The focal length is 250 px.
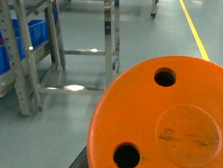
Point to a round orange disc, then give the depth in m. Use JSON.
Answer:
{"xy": [189, 142], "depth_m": 0.075}

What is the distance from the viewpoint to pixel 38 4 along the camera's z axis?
64.06 inches

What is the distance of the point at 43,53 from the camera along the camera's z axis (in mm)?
2029

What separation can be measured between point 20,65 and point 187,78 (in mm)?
1539

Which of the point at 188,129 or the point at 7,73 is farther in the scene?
the point at 7,73

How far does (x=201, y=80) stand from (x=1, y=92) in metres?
1.49

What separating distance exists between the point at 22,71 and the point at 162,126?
1.55 meters

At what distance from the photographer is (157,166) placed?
0.07 meters

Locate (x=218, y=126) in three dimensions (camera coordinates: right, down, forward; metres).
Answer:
(0.033, 0.013, 0.075)

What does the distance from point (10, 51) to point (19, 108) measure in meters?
0.51

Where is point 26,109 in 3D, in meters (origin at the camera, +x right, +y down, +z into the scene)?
(-0.535, 0.159, 1.653)

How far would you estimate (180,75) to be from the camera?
0.07 m

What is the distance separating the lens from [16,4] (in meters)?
1.34

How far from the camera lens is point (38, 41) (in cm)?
207.4

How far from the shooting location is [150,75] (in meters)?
0.07

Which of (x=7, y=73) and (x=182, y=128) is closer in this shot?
(x=182, y=128)

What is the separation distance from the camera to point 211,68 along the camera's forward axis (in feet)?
0.24
